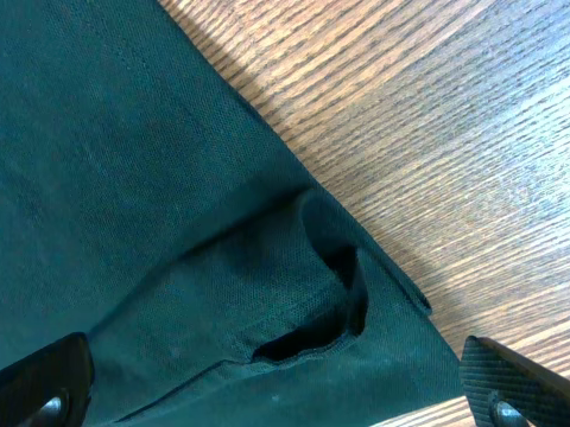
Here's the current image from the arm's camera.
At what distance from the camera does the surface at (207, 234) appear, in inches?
5.7 in
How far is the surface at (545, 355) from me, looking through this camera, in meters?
0.159 m
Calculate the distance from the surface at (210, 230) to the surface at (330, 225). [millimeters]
45 mm
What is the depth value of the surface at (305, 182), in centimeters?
13.3 cm
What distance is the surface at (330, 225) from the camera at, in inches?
5.4 in
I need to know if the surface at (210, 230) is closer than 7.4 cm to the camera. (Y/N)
N
